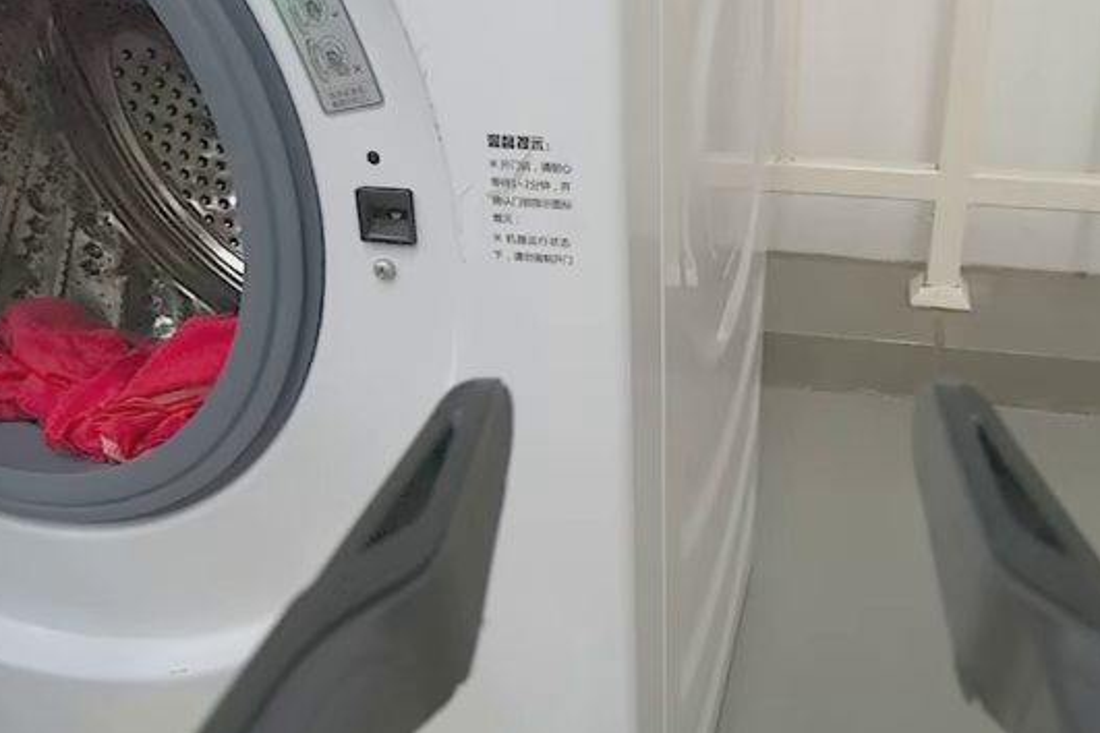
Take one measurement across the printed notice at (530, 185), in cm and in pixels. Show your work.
True span ≈ 4.5 cm
Opposite edges: (530, 133), (530, 266)
Span in the image = 266 - 133 = 133 px
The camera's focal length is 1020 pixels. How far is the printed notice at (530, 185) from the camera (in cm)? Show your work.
Distance from the camera = focal length * true span / span in the image = 1020 * 4.5 / 133 = 34.5 cm
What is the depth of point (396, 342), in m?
0.397
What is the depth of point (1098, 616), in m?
0.075
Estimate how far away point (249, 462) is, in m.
0.443
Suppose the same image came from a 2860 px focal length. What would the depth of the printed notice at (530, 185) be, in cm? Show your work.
Distance from the camera = focal length * true span / span in the image = 2860 * 4.5 / 133 = 96.8 cm
